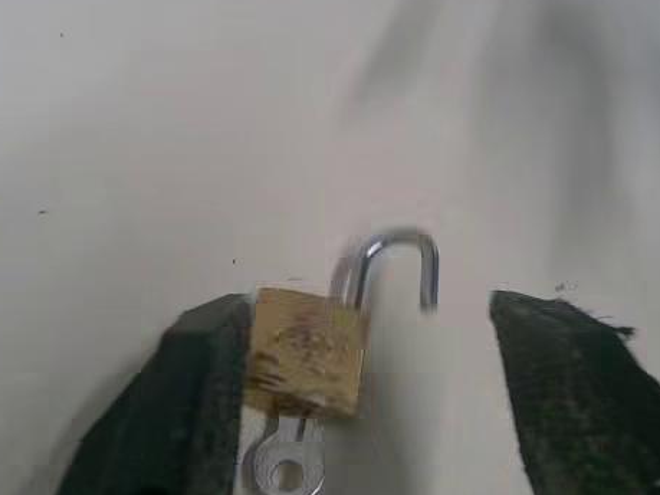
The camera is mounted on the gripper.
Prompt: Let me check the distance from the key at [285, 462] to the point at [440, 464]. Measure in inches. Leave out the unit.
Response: 1.3

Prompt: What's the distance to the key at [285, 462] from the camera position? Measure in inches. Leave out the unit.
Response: 4.1

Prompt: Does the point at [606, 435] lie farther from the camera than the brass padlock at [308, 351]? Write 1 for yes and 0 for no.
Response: 0

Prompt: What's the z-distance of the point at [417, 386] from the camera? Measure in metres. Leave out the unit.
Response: 0.121

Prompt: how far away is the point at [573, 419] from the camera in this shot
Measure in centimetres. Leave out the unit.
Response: 7.2

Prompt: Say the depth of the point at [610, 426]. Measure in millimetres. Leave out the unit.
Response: 65

